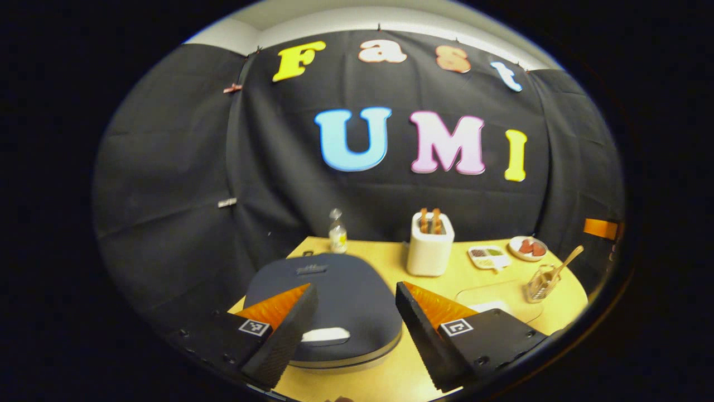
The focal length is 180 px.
Which is nearer to us in this shot, pixel (282, 307) or pixel (232, 245)? -> pixel (282, 307)
Which is nearer to us in this shot, pixel (244, 139) or pixel (450, 118)? -> pixel (450, 118)
Which is nearer to us in this shot, pixel (500, 132) or pixel (334, 261)? -> pixel (334, 261)
Find the distance between pixel (360, 245) and the camera. [cm] Roughly is fine. -> approx. 73cm
How far from pixel (244, 139) is pixel (282, 307)? [cm] Roughly is fine. -> approx. 97cm
